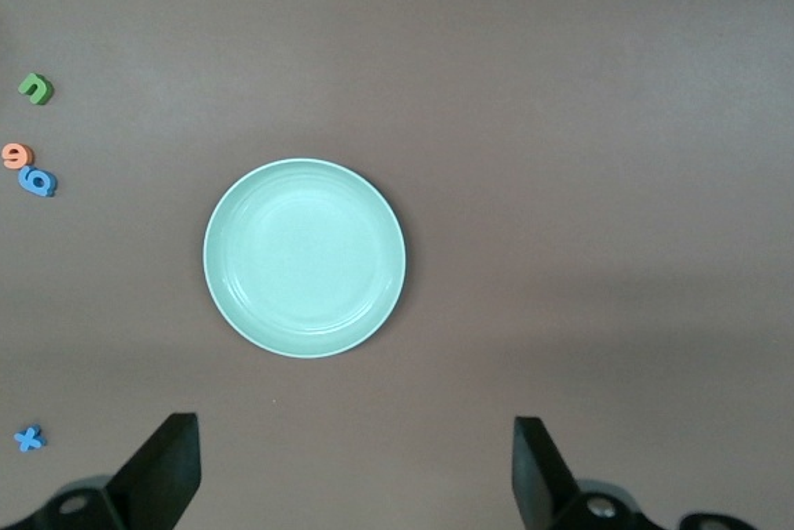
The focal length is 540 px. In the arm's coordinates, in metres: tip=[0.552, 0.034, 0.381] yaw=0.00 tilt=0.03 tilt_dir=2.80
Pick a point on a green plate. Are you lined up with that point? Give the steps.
Green plate: pixel (302, 246)
Going straight down, the gripper lands at: (392, 255)
Error right in the image ≈ -0.090 m
Error up in the image ≈ 0.008 m
Image right, in the arm's axes = (cos(yaw), sin(yaw)) = (cos(0.00), sin(0.00)) = (1.000, 0.000)
Image up, in the arm's axes = (-sin(yaw), cos(yaw)) = (0.000, 1.000)
Move = error right × image right + error up × image up = -0.090 × (1.000, 0.000) + 0.008 × (0.000, 1.000) = (-0.090, 0.008) m
Target = tip + move = (0.552, 0.034) + (-0.090, 0.008) = (0.462, 0.042) m
Distance to move = √((-0.090)² + 0.008²) = 0.090 m
Lined up (within 0.02 m)? 0.090 ≥ 0.02, so no
